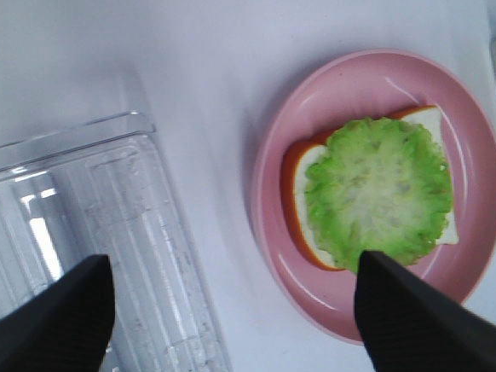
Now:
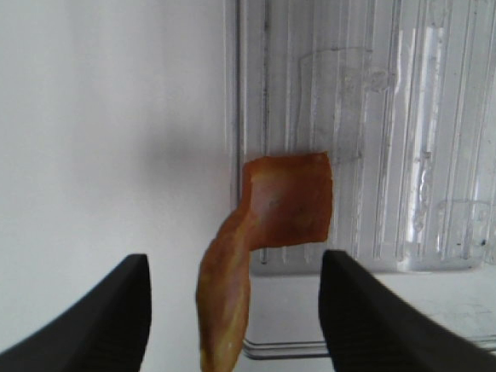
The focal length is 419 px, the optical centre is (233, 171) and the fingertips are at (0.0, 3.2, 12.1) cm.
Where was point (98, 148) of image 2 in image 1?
out of view
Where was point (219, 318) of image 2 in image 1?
out of view
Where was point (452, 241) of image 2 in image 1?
[185, 370]
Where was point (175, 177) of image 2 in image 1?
out of view
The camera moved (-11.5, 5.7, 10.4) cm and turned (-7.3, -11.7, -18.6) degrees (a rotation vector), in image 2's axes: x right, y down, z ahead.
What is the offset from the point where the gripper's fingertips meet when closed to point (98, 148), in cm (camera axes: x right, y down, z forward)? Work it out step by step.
Same point in image 1: out of view, so can't triangulate
Depth by eye ≈ 18.5 cm
Right of the camera = (x - centre x) * depth / focal length = (98 - 233) * 18.5 / 419 = -6.0 cm
Down from the camera = (y - centre y) * depth / focal length = (148 - 171) * 18.5 / 419 = -1.0 cm
From the fingertips = (right, down, depth) - fingertips = (-6.0, -1.0, 18.5) - (0.0, 3.2, 12.1) = (-6.0, -4.2, 6.4) cm
Would the fingertips close on that exact spot? no
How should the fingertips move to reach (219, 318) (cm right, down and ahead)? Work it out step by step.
Same point in image 1: out of view, so can't triangulate
Depth by eye ≈ 10.9 cm
Right of the camera = (x - centre x) * depth / focal length = (219 - 233) * 10.9 / 419 = -0.4 cm
Down from the camera = (y - centre y) * depth / focal length = (318 - 171) * 10.9 / 419 = 3.8 cm
From the fingertips = (right, down, depth) - fingertips = (-0.4, 3.8, 10.9) - (0.0, 3.2, 12.1) = (-0.4, 0.6, -1.2) cm
Would the fingertips close on that exact spot? yes
